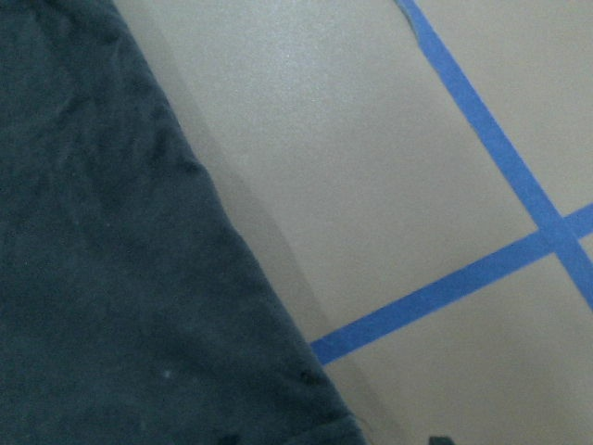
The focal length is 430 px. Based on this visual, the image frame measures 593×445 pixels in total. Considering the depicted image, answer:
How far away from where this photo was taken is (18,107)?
0.711 ft

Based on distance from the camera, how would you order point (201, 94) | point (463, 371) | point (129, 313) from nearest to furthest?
point (463, 371)
point (129, 313)
point (201, 94)

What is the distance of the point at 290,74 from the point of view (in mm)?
202

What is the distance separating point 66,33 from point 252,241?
5.94 inches

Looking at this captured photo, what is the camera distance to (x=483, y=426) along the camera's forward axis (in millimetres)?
155

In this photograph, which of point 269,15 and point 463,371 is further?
point 269,15

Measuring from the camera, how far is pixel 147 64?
21.5cm

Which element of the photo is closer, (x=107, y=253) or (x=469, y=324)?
(x=469, y=324)

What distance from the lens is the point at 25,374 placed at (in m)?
0.182

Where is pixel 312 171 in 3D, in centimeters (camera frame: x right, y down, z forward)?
(0.7, -2.2, 18.9)

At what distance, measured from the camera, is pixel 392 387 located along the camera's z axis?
0.533ft

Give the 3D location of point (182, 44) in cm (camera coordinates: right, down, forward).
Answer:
(-5.7, -8.9, 21.5)

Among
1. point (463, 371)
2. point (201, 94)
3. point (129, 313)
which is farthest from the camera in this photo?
point (201, 94)

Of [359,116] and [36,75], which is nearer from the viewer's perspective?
[359,116]

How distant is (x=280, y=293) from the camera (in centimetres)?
17.8

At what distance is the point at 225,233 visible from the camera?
181mm

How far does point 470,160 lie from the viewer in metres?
0.180

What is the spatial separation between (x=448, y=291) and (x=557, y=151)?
74 millimetres

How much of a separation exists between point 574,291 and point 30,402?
22.3 centimetres

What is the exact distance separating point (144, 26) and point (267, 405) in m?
0.193

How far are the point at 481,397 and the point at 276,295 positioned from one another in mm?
85

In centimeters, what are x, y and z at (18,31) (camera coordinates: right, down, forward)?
(-14.9, -10.1, 22.8)

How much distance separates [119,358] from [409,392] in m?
0.117
